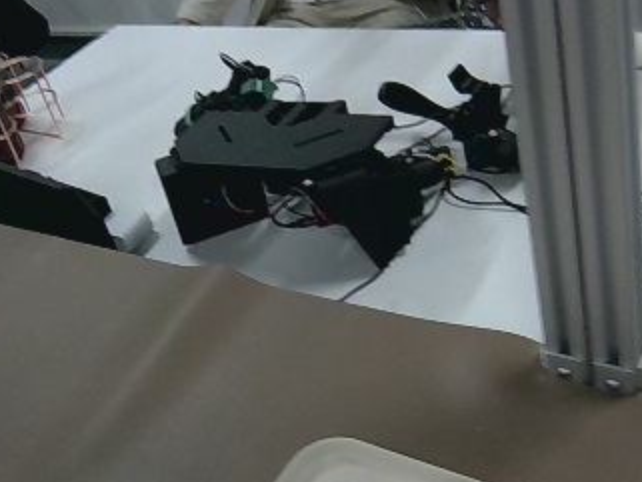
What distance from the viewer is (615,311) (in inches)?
23.38

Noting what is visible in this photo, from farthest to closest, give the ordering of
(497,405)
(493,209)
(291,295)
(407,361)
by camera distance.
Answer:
(493,209)
(291,295)
(407,361)
(497,405)

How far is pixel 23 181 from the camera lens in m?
1.016

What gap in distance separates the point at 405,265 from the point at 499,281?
104mm

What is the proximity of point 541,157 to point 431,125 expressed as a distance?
622 millimetres

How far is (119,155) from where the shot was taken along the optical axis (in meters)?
1.337

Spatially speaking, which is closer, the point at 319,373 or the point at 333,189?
the point at 319,373

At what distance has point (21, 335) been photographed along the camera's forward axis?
85.1 cm

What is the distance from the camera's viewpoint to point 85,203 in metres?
0.956

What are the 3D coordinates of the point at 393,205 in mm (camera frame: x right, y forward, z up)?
(74, 959, 37)

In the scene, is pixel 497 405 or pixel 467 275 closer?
pixel 497 405

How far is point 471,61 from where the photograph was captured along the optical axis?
132.0 centimetres

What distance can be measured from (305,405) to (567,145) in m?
0.280

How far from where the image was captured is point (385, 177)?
0.940m

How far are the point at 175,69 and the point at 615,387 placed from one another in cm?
108.9

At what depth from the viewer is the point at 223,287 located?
2.720 ft

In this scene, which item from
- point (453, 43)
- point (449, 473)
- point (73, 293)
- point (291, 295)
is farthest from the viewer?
point (453, 43)

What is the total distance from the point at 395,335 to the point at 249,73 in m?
0.584

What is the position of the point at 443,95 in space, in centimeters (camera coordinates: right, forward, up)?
(16.2, 125.1, 19.4)

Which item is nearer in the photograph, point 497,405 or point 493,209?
point 497,405

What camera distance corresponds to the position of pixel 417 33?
4.694ft

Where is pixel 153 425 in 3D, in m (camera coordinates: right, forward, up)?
(-0.131, 0.713, -0.144)

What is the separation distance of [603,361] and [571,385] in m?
0.034
